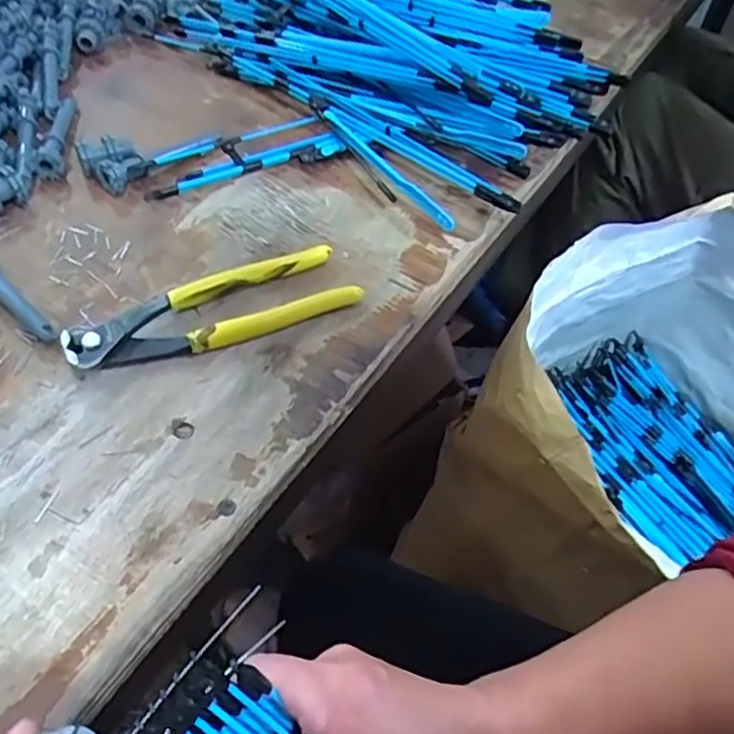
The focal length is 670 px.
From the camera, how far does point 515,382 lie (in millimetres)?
469

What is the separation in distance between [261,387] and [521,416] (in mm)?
191

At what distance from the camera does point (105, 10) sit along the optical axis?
1.952 ft

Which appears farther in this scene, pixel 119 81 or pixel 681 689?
pixel 119 81

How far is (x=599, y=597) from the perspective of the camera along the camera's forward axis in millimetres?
538

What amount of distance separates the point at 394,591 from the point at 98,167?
0.36m

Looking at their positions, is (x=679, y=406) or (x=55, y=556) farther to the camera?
(x=679, y=406)

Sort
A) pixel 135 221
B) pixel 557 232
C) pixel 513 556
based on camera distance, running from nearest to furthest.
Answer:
pixel 135 221 → pixel 513 556 → pixel 557 232

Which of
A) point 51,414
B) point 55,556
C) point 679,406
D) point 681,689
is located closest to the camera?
point 681,689

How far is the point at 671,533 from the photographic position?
2.151 feet

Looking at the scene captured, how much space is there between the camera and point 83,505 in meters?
0.31

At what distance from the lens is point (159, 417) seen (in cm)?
34.7

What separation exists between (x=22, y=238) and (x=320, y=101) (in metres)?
0.24

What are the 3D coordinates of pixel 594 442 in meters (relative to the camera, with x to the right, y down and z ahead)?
(0.242, 0.081, 0.714)

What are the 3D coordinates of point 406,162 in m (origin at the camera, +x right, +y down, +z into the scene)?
(0.029, -0.150, 0.493)

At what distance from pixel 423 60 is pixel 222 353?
0.27 m

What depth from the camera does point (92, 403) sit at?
350 mm

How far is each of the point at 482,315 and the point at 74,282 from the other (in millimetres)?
969

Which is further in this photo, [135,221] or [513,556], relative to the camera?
[513,556]

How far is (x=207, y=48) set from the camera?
58.1 centimetres

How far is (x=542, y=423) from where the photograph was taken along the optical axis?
1.470 ft

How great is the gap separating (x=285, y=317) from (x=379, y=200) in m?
0.14

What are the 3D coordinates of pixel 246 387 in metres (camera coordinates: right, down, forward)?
(-0.065, 0.011, 0.365)
